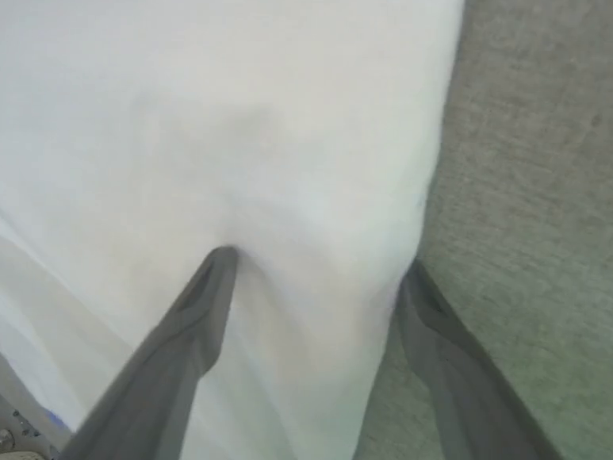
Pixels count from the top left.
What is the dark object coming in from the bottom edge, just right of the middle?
It looks like one of the gripper's fingers.
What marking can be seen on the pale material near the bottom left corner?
A small blue mark
Can you measure the spot at pixel (348, 430) to the spot at pixel (511, 324)? Measure in m.
0.053
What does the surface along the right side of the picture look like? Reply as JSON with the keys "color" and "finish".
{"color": "grey", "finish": "fabric-like, finely mottled"}
